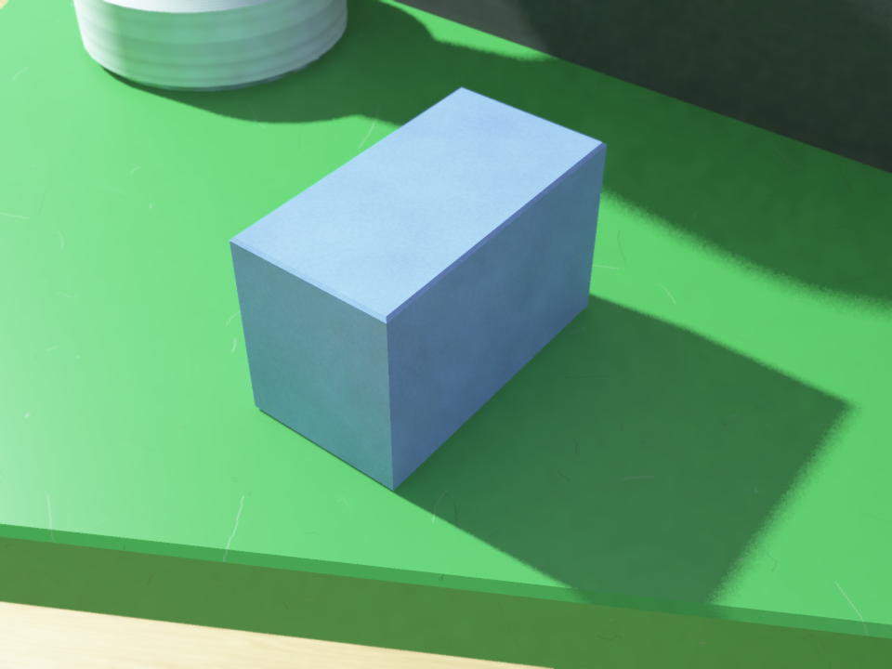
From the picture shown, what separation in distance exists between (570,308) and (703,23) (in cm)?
12.8

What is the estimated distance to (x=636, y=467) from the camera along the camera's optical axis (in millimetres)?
259

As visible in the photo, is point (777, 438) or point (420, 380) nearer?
point (420, 380)

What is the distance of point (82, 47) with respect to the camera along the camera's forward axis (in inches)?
16.10

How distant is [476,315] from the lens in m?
0.249

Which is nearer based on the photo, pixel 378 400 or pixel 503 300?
pixel 378 400

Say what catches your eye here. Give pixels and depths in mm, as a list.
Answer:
- block (418, 280): 227 mm

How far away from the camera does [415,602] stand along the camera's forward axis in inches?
9.50

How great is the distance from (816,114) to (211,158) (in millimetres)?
193

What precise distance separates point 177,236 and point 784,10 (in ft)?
0.642

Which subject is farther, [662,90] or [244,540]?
[662,90]

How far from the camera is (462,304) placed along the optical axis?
241 millimetres

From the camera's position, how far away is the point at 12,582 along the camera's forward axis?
0.257 metres

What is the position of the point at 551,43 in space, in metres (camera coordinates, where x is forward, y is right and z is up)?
(0.403, 0.038, 0.105)

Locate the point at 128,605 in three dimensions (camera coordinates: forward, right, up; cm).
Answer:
(25.7, -7.3, -6.2)

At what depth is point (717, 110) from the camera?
37.6cm

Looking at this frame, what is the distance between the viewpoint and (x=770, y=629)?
0.231 meters

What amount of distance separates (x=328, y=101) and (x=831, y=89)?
6.43 inches
